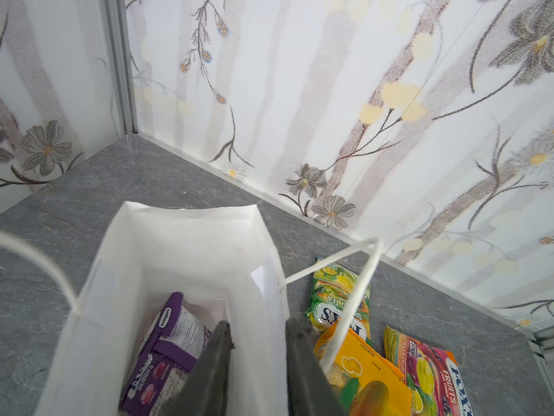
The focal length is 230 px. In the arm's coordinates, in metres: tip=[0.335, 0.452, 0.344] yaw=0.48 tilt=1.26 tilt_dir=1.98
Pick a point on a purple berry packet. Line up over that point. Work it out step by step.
Purple berry packet: at (145, 393)
Spot straight below the gripper: below the image
Offset right in the image ≈ -0.065 m
Offset up in the image ≈ 0.009 m
Image right, in the arm's axes = (cos(yaw), sin(yaw)) = (cos(0.48), sin(0.48)) = (0.887, 0.462)
Image up, in the arm's axes = (-sin(yaw), cos(yaw)) = (-0.462, 0.887)
Move = offset right × image right + offset up × image up = -0.065 × (0.887, 0.462) + 0.009 × (-0.462, 0.887) = (-0.062, -0.022) m
Goal = tip + move = (0.335, 0.452) + (-0.062, -0.022) = (0.273, 0.430) m
Distance to move = √((-0.062)² + (-0.022)²) = 0.066 m
Lined up before moving (within 0.02 m)? 0.066 ≥ 0.02, so no
